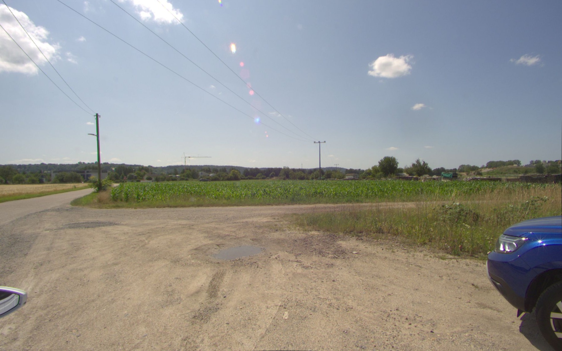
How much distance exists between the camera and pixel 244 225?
9221mm

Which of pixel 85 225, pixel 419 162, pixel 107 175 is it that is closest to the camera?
pixel 85 225

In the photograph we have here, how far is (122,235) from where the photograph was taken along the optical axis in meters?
7.80

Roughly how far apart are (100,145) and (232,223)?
28338 mm

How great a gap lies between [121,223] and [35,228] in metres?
2.27

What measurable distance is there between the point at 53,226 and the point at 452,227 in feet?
38.0

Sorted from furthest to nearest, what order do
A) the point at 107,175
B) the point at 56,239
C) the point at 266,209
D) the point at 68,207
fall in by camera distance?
1. the point at 107,175
2. the point at 68,207
3. the point at 266,209
4. the point at 56,239

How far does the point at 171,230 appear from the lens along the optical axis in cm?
839

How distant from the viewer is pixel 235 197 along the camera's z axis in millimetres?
17274

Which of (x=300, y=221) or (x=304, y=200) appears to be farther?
(x=304, y=200)

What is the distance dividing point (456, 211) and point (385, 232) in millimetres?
1955

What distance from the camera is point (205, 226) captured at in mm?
9203

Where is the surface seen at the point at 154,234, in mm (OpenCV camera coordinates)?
(-3483, 1414, 7926)

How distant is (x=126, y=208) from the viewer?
14.5m

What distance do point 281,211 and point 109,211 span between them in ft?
25.6

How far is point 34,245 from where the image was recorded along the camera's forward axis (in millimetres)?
6434

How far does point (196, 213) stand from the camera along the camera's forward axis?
1226cm

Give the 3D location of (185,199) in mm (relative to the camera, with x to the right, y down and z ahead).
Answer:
(-5519, 1026, 16535)

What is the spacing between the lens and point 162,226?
9164 mm

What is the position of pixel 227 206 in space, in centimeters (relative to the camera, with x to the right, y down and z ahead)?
(-277, 127, 1483)

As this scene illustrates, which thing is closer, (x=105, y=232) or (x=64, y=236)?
(x=64, y=236)

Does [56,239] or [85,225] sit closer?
[56,239]

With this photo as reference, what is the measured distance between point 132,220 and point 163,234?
3.52 m
